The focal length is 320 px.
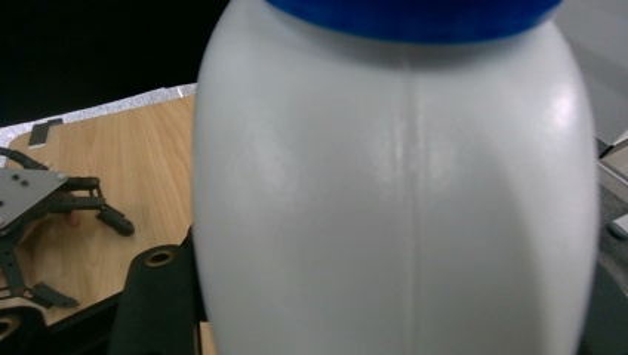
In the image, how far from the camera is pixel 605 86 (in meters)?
1.250

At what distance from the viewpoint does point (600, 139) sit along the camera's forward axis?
52.00 inches

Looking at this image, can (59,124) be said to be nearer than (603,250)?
Yes

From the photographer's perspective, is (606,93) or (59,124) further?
(606,93)

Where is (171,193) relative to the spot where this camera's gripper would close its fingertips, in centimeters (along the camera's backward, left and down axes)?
(-28.9, 18.6, 1.0)

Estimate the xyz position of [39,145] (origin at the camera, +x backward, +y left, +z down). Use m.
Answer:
(-0.446, 0.382, -0.046)

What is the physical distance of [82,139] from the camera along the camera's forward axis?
456mm

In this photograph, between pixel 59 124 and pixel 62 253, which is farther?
pixel 59 124

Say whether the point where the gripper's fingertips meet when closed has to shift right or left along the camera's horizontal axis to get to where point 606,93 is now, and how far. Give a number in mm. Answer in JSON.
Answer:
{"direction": "right", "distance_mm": 1145}

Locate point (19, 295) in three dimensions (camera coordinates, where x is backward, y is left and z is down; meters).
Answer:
(-0.277, 0.254, 0.101)

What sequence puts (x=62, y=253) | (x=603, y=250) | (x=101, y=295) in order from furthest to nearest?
(x=603, y=250)
(x=62, y=253)
(x=101, y=295)

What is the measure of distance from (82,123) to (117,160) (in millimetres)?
110

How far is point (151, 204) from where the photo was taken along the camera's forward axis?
0.390 meters

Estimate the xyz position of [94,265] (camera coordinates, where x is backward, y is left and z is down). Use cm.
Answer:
(-33.8, 23.2, 9.3)

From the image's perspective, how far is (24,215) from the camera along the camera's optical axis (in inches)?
10.22

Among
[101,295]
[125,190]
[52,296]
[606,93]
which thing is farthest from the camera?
[606,93]

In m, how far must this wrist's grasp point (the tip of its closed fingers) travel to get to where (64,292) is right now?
0.347

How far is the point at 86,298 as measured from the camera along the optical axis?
0.316m

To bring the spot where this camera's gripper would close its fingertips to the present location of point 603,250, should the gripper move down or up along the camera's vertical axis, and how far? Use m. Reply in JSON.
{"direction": "down", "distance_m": 0.236}

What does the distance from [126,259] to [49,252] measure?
85mm

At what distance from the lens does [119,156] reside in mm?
438

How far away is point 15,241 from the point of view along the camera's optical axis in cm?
28.3

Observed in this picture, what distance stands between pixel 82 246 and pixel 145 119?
0.215 metres

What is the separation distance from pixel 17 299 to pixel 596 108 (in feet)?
5.852

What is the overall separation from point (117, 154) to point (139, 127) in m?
0.056

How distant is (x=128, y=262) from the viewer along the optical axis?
34.1cm

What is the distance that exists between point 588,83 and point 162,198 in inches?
64.20
